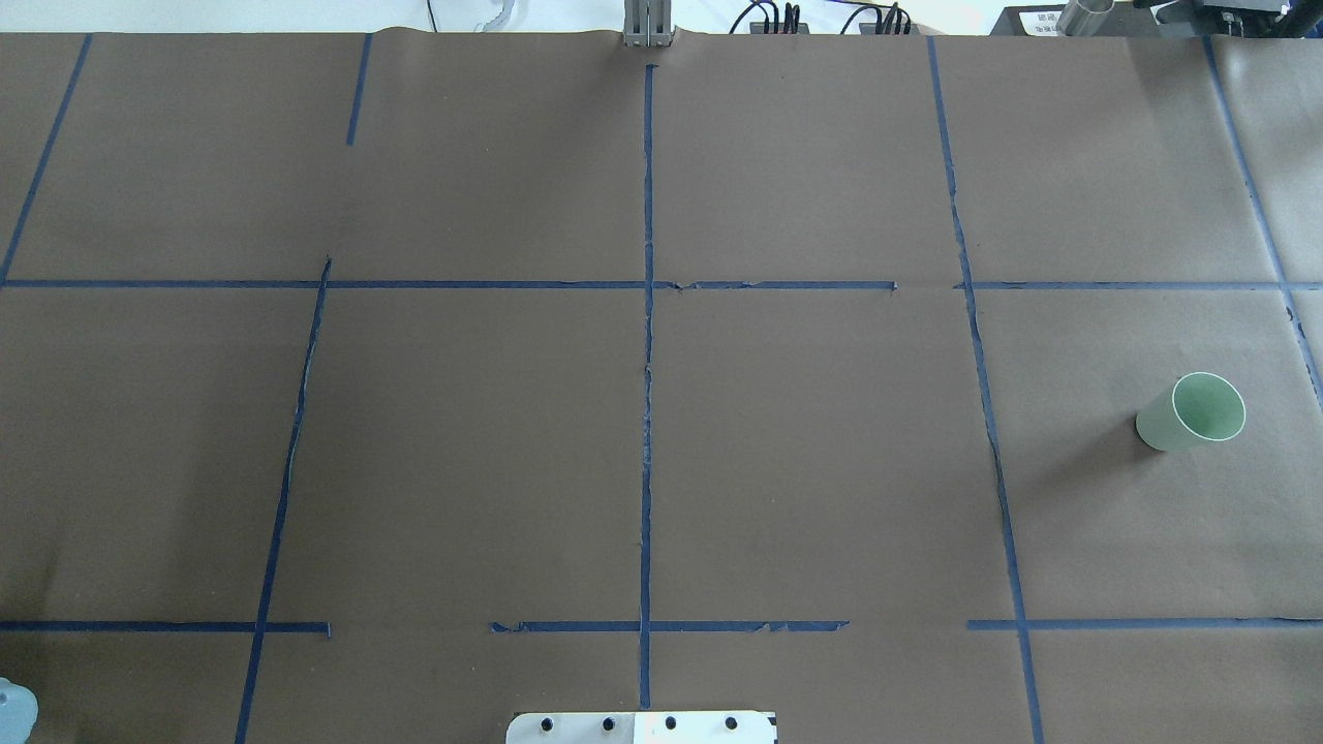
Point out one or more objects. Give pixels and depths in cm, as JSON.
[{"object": "silver metal cylinder", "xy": [1080, 18], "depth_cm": 107.6}, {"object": "green plastic cup", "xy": [1205, 406], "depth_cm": 80.0}, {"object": "aluminium profile post", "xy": [647, 23], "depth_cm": 99.4}]
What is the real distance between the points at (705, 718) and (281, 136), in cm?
90.7
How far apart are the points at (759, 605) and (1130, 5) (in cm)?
107.7
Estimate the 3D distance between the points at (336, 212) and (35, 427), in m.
0.416
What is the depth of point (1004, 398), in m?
0.850
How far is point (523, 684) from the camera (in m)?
0.733
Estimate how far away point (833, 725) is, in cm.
72.3
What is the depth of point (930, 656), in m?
0.747
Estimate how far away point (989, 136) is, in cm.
97.8
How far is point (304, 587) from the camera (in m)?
0.765
